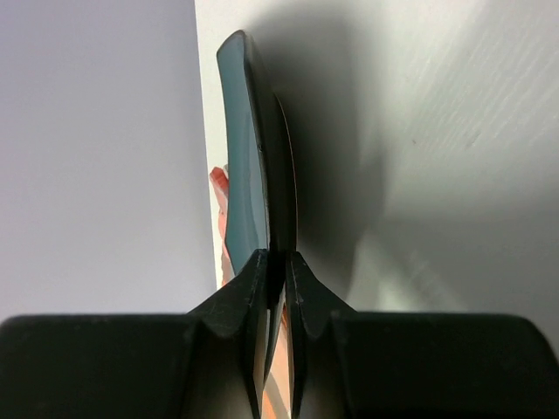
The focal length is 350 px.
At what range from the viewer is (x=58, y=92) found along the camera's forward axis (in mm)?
415

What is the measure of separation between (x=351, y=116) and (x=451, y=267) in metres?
0.067

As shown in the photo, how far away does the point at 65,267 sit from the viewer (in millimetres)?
660

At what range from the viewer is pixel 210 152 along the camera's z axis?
48.0 centimetres

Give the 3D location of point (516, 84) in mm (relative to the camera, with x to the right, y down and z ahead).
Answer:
(53, -27, 75)

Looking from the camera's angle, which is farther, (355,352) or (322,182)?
(322,182)

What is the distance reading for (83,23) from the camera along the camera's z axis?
0.370 meters

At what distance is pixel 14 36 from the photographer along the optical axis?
1.168 feet

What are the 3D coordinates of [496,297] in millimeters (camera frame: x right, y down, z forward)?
(59, 24, 91)

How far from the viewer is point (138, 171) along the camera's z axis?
0.554 metres

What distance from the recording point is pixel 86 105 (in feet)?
1.443

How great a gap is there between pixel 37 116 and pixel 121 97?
103mm

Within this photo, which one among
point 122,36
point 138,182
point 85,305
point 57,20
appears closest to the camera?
point 57,20

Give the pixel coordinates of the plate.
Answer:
[253,148]

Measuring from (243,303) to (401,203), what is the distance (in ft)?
0.219

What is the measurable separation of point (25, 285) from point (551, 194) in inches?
31.99

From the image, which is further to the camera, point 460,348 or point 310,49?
point 310,49

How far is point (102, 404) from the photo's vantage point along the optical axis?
0.029 m
